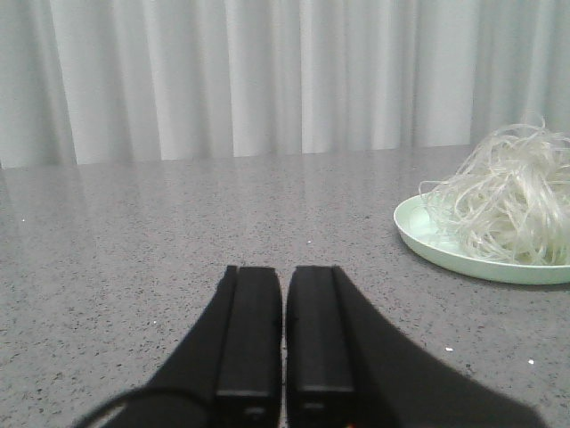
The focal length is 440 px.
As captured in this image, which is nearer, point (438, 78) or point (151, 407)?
point (151, 407)

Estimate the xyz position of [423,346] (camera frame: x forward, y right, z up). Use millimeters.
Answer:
(264, 83, -91)

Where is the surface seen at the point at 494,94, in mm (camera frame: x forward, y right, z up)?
(807, 383, 183)

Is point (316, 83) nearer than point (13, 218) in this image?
No

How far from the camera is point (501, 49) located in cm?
78.4

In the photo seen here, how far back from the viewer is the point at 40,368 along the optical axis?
10.43 inches

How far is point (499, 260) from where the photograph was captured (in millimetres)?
332

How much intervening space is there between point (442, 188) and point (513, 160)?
0.289 ft

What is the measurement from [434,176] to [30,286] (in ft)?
1.620

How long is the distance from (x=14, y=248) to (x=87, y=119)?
1.321 feet

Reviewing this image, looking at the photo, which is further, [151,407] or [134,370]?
[134,370]

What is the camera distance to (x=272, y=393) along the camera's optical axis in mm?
73

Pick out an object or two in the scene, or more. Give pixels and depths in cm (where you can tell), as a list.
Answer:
- plate [419,234]
- vermicelli [512,201]: 33.8 cm

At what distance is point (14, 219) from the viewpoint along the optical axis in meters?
0.534

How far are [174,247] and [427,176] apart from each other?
36.9 centimetres

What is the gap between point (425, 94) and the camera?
80.2 cm

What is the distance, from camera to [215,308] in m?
0.093

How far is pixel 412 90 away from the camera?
2.655 feet
